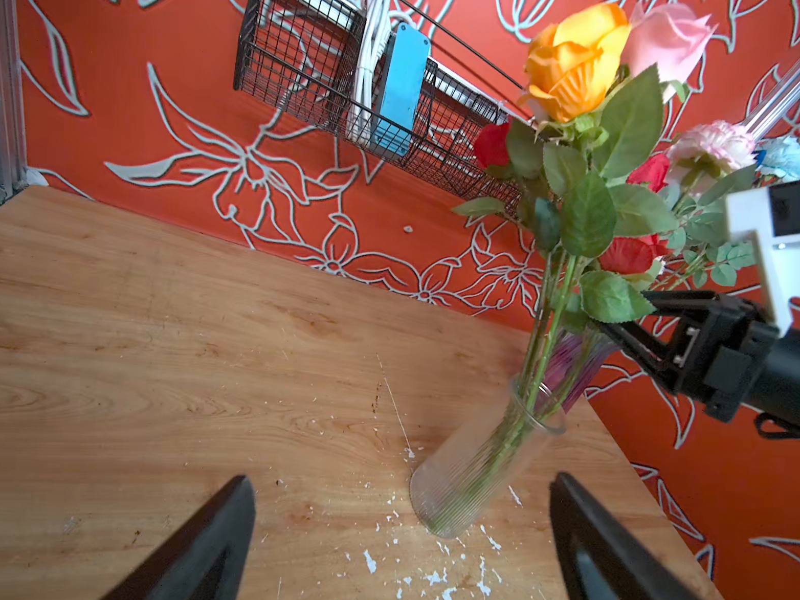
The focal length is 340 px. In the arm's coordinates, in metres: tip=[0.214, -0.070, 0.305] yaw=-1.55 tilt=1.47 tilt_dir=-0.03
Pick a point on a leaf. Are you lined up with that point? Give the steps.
Leaf: at (614, 303)
Where the gripper would land if lowered vertically: below the picture
Offset right in the picture: about 0.168 m
Offset up in the picture: about 0.158 m
Picture right, in the arm's axes = (cos(yaw), sin(yaw)) = (cos(-1.55), sin(-1.55)) = (0.021, -1.000)
Picture up, in the arm's axes = (-sin(yaw), cos(yaw)) = (1.000, 0.021)
Move = offset right * picture right + offset up * picture up = 0.168 * (0.021, -1.000) + 0.158 * (1.000, 0.021) = (0.162, -0.165) m
Goal = tip + move = (0.214, -0.070) + (0.162, -0.165) = (0.376, -0.235) m
Distance to move = sqrt(0.162^2 + (-0.165)^2) = 0.231 m
Lined up (within 0.02 m)? 0.231 >= 0.02, so no
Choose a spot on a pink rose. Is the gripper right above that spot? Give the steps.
Pink rose: at (669, 35)
Where the gripper would land if lowered vertically: below the picture
Offset right in the picture: about 0.119 m
Offset up in the picture: about 0.231 m
Picture right, in the arm's axes = (cos(yaw), sin(yaw)) = (cos(-1.55), sin(-1.55)) = (0.021, -1.000)
Picture up, in the arm's axes = (-sin(yaw), cos(yaw)) = (1.000, 0.021)
Move = offset right * picture right + offset up * picture up = 0.119 * (0.021, -1.000) + 0.231 * (1.000, 0.021) = (0.233, -0.114) m
Goal = tip + move = (0.214, -0.070) + (0.233, -0.114) = (0.447, -0.184) m
Distance to move = sqrt(0.233^2 + (-0.114)^2) = 0.259 m
Lined up (within 0.02 m)? 0.259 >= 0.02, so no
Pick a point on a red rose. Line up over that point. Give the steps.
Red rose: at (491, 139)
Where the gripper would land if lowered vertically: below the picture
Offset right in the picture: about 0.086 m
Offset up in the picture: about 0.351 m
Picture right, in the arm's axes = (cos(yaw), sin(yaw)) = (cos(-1.55), sin(-1.55)) = (0.021, -1.000)
Picture up, in the arm's axes = (-sin(yaw), cos(yaw)) = (1.000, 0.021)
Move = offset right * picture right + offset up * picture up = 0.086 * (0.021, -1.000) + 0.351 * (1.000, 0.021) = (0.353, -0.079) m
Goal = tip + move = (0.214, -0.070) + (0.353, -0.079) = (0.567, -0.149) m
Distance to move = sqrt(0.353^2 + (-0.079)^2) = 0.362 m
Lined up before moving (within 0.02 m)? 0.362 >= 0.02, so no
